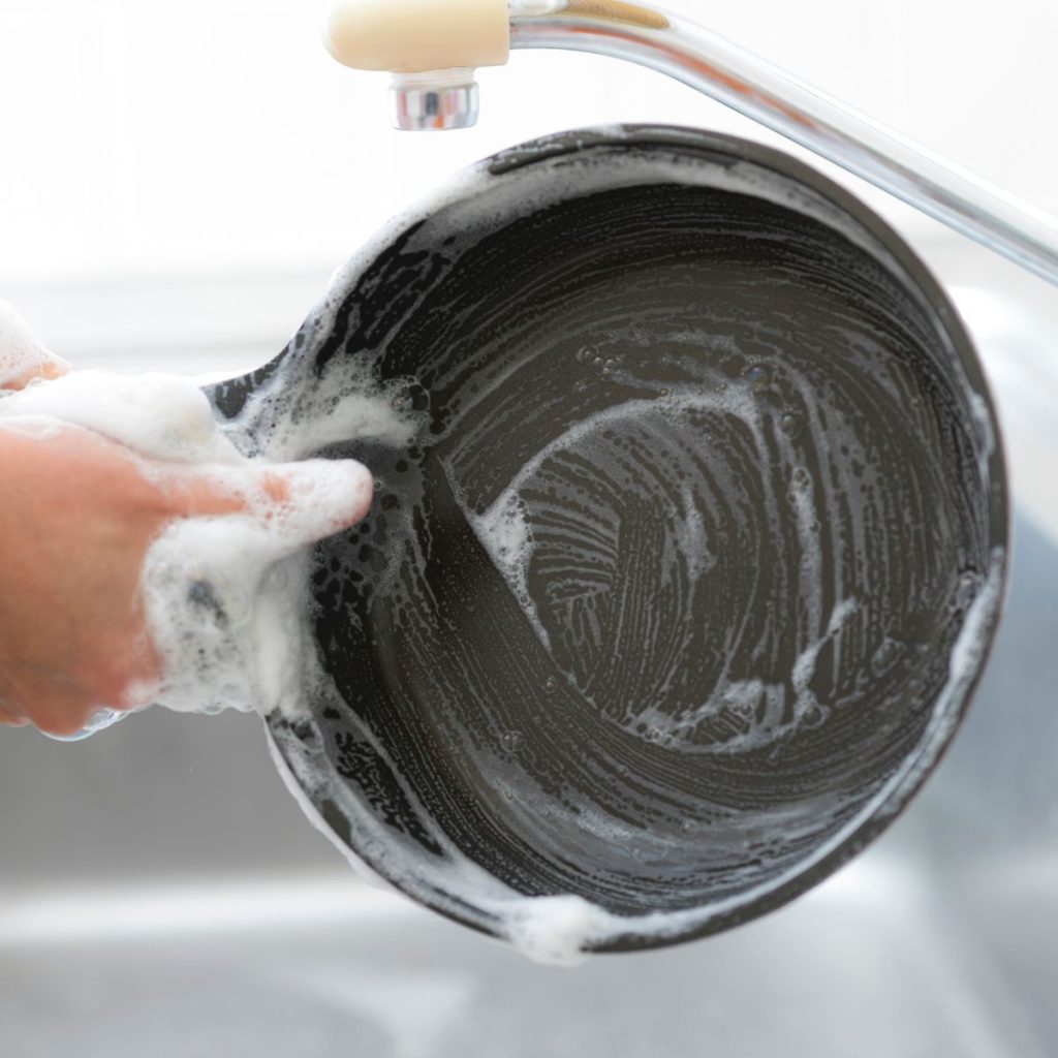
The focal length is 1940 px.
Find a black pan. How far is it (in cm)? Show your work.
Position in the image: (644, 533)
Edges: (592, 945), (719, 139)
Apparent size = √((719 - 592)² + (945 - 139)²) = 816 px
Physical size ≈ 24.0 cm
Depth = focal length · physical size / apparent size = 1940 · 24.0 / 816 = 57.1 cm
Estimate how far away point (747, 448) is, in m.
0.57
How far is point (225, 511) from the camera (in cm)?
53.6
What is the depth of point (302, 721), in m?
0.56
